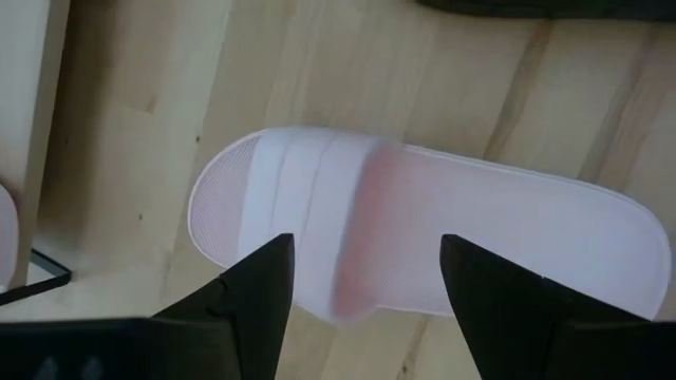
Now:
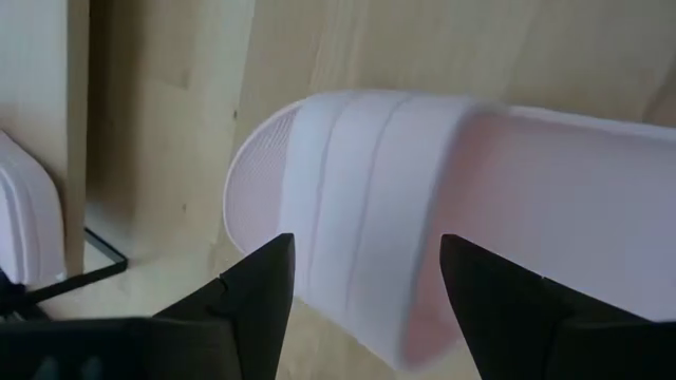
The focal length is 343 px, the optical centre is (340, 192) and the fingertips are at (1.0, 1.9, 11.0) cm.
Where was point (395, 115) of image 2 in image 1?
[330, 147]
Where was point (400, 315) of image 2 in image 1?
[333, 284]
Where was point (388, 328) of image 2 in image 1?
[321, 293]
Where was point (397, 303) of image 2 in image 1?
[331, 276]
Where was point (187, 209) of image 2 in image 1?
[143, 219]
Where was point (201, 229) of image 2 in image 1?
[155, 239]
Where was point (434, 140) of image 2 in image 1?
[354, 162]
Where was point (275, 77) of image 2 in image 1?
[235, 110]
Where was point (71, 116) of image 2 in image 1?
[35, 128]
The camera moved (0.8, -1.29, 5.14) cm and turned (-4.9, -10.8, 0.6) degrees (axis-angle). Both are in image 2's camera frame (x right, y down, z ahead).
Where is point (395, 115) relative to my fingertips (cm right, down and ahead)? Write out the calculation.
Match in image 1: (330, 147)
Lens distortion: small
Corrected for the turn = (330, 147) rotated by (4.9, 10.8, -0.6) degrees = (395, 116)
Parallax in y = 116 - 115 = 1 px, too small to triangulate
Depth by eye: about 11.5 cm
Right of the camera = (x - centre x) * depth / focal length = (395 - 340) * 11.5 / 343 = 1.8 cm
Down from the camera = (y - centre y) * depth / focal length = (115 - 192) * 11.5 / 343 = -2.6 cm
Offset = (right, down, depth) - fingertips = (1.8, -2.6, 11.5) - (1.0, 1.9, 11.0) = (0.8, -4.5, 0.5) cm
Between the fingers? no
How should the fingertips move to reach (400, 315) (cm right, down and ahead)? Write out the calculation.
Match in image 1: (333, 284)
Lens distortion: small
Corrected for the turn = (333, 284) rotated by (4.9, 10.8, -0.6) degrees = (399, 254)
Parallax in y = 254 - 315 = -61 px
Pixels from centre = 254 - 192 = 62 px
Depth = (focal length * move down - pixels from centre * move ahead) / parallax = (343 * (-1.29) - 62 * 5.14) / (-61) = (-442.47 - 318.68) / (-61) = -761.15 / (-61) = 12.5 cm
Right of the camera = (x - centre x) * depth / focal length = (400 - 340) * 12.5 / 343 = 2.2 cm
Down from the camera = (y - centre y) * depth / focal length = (315 - 192) * 12.5 / 343 = 4.5 cm
Offset = (right, down, depth) - fingertips = (2.2, 4.5, 12.5) - (1.0, 1.9, 11.0) = (1.2, 2.6, 1.5) cm
Between the fingers? no
